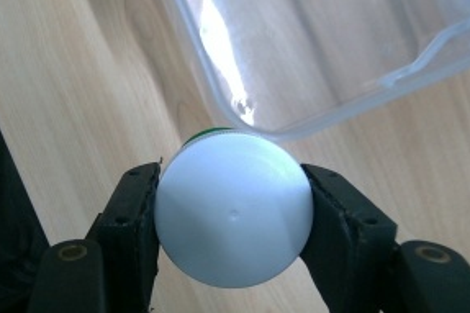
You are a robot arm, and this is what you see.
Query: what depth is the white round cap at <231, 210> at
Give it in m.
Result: The white round cap at <231, 210> sits about 0.086 m away.
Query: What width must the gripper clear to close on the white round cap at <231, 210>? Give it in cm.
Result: That'd be about 3.9 cm.
